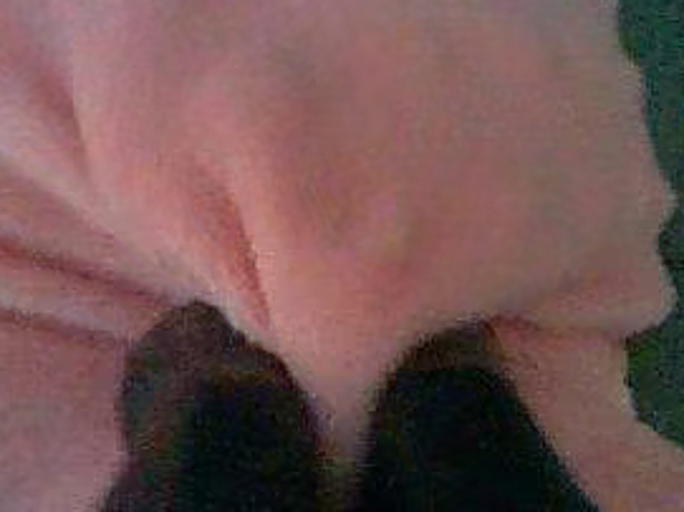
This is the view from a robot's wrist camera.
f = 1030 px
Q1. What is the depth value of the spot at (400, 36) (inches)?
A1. approximately 4.1 in

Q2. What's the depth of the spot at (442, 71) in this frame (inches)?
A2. approximately 4.1 in

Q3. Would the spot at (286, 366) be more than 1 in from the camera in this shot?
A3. yep

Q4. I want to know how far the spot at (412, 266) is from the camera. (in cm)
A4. approximately 8.4 cm

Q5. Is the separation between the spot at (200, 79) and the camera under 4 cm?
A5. nope

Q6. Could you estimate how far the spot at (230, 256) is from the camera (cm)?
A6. approximately 8.4 cm

